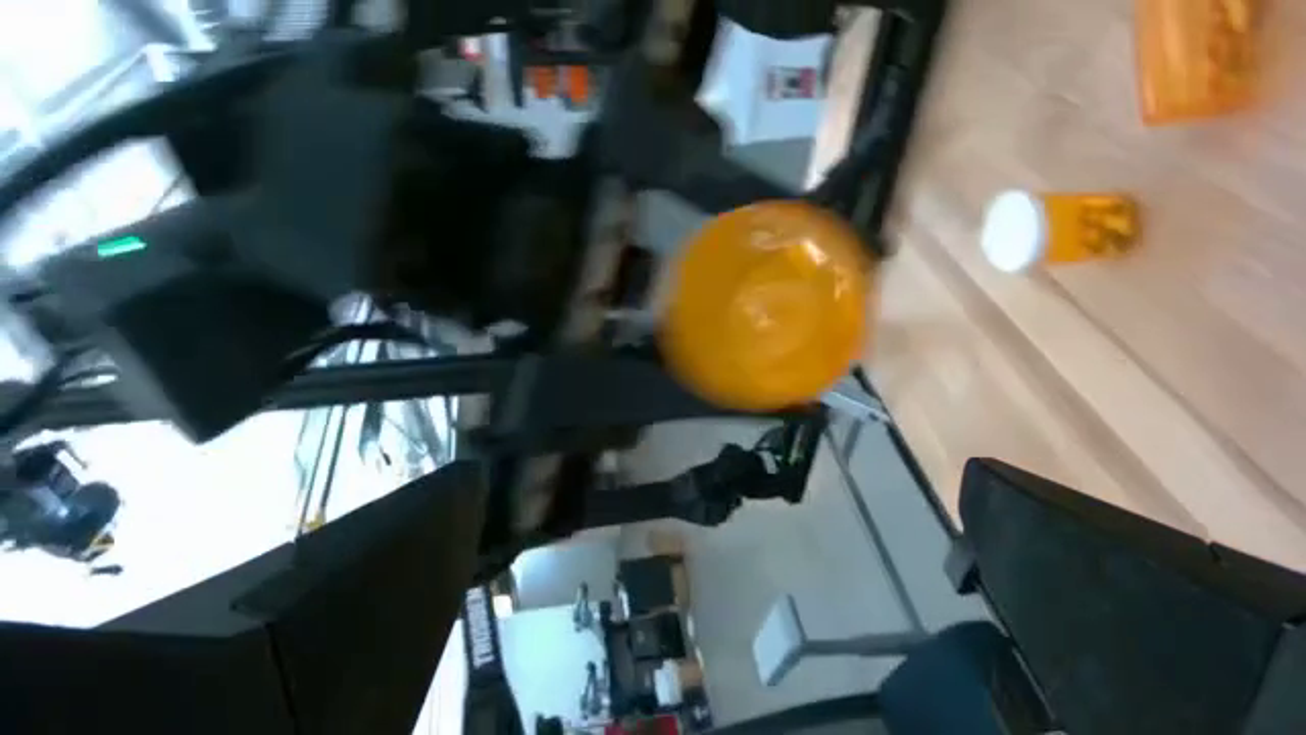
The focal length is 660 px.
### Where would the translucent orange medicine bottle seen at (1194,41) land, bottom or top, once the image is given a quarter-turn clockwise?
Bottom

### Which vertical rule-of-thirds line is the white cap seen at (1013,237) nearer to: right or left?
Right

